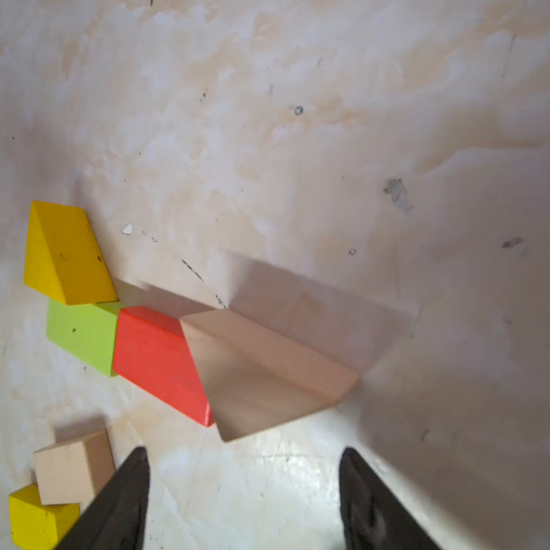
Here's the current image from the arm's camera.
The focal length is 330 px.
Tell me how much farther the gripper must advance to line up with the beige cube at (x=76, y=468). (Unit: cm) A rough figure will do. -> 5 centimetres ahead.
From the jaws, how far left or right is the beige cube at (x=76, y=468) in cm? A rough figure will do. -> Approximately 9 centimetres left.
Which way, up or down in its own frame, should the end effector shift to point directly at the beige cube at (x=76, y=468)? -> It's down in the gripper's frame.
